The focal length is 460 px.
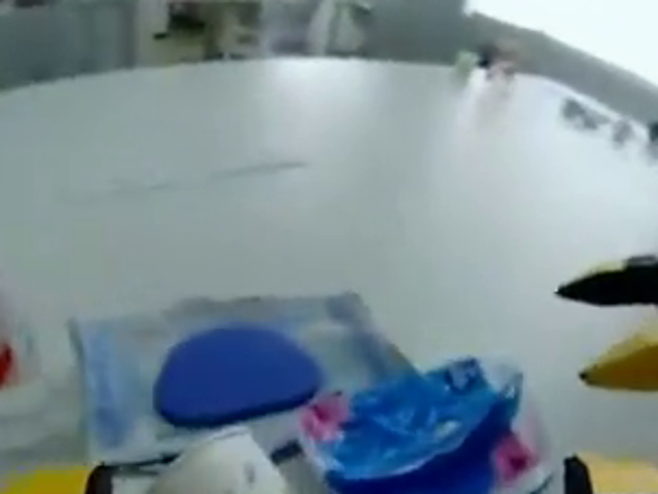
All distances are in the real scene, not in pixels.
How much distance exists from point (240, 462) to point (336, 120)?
0.656m

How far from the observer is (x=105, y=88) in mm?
802

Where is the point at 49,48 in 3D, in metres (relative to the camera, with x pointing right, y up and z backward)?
(-0.786, 0.572, -1.048)

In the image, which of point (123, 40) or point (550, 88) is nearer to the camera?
point (123, 40)

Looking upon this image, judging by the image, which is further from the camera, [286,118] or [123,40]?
[123,40]

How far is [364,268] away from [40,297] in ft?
0.953

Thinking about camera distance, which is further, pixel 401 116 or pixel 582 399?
pixel 401 116

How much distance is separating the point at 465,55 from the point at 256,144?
0.984 meters

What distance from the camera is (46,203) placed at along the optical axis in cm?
44.3

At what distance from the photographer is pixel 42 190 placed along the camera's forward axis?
0.466 m

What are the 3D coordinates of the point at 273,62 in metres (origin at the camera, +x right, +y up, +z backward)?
(-0.136, 0.462, -1.083)

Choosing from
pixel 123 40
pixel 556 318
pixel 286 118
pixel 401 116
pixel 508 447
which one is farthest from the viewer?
pixel 123 40

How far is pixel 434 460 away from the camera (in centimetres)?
21.7

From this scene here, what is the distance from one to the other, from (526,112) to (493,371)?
1.000 metres

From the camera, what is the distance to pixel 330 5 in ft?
9.135

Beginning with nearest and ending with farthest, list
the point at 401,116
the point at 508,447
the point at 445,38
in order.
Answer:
the point at 508,447
the point at 401,116
the point at 445,38

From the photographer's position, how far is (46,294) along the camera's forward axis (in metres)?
0.333

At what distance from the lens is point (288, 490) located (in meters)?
0.190

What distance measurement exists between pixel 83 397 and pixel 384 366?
20.4 centimetres

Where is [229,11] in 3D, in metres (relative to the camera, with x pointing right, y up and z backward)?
(-0.712, 1.721, -3.012)

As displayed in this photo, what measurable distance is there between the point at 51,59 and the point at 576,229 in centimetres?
132.9

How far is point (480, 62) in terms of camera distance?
1400 mm

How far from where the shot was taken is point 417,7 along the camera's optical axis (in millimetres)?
2815
